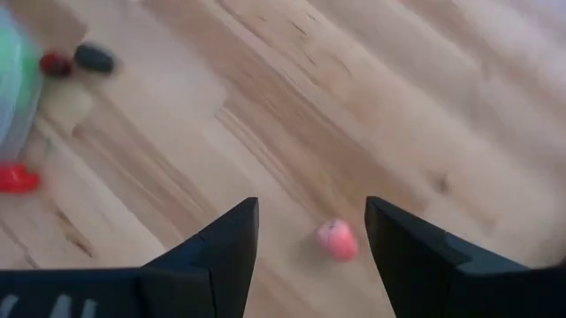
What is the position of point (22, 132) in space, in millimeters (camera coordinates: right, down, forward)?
(-230, -25, 246)

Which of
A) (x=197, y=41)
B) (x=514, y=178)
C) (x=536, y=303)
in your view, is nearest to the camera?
(x=536, y=303)

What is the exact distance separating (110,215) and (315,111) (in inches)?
7.45

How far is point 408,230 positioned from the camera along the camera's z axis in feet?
0.246

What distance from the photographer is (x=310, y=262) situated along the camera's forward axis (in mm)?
217

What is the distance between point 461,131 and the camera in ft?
0.687

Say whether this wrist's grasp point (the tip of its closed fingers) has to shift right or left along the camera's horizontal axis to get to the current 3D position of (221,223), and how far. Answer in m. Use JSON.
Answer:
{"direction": "left", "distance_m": 0.029}

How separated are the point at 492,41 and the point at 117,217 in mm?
323

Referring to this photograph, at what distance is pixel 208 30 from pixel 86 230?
196mm

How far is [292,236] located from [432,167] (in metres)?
0.116

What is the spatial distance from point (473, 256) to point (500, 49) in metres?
0.214

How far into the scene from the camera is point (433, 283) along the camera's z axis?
64 mm

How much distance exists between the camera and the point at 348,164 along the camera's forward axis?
217 mm

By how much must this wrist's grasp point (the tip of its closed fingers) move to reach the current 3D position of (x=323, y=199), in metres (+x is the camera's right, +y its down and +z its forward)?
(0.016, 0.011, 0.109)

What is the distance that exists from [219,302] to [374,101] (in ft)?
0.624

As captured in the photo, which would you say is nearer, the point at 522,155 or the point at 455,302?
the point at 455,302

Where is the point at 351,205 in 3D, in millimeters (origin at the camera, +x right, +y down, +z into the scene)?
(48, 34, 216)

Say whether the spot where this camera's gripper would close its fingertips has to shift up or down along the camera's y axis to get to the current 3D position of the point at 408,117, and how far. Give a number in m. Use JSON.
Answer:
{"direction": "up", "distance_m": 0.051}

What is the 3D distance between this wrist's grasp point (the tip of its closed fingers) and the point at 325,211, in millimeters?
112

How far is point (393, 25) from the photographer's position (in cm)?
21.9

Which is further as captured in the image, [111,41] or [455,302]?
[111,41]

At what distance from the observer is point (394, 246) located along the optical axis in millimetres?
82

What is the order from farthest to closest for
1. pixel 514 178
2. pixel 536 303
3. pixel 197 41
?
pixel 197 41 → pixel 514 178 → pixel 536 303

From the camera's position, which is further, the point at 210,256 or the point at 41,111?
the point at 41,111

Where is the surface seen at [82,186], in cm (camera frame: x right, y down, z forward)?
(-17.4, 2.3, 24.1)

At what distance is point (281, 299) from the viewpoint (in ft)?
0.716

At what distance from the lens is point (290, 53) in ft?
0.743
